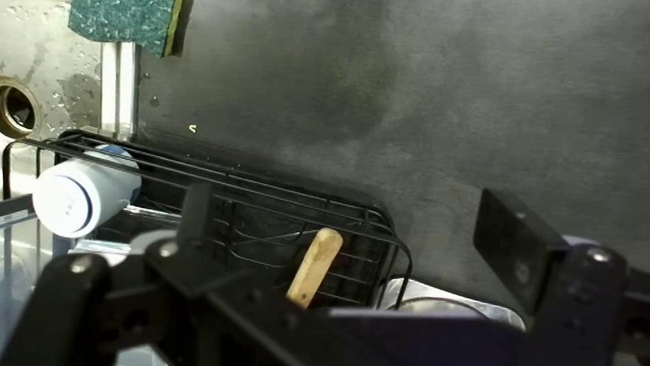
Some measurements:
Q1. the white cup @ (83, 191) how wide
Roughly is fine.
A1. 8 centimetres.

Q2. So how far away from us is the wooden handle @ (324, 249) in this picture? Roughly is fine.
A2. 49 centimetres.

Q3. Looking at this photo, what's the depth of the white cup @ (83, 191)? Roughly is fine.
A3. 45 centimetres.

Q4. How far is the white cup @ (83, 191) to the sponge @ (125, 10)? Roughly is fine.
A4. 19 centimetres.

